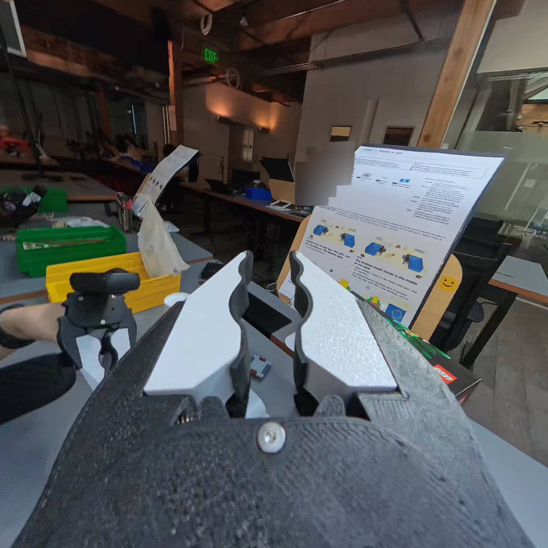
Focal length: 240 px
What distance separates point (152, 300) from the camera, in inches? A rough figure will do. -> 27 in.
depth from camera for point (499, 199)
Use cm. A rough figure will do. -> 316 cm.
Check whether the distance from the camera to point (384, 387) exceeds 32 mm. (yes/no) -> Yes.
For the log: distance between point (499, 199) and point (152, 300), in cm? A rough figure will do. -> 432 cm.
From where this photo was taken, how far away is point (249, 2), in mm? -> 3765 mm.
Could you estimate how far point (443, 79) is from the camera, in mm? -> 2007 mm.
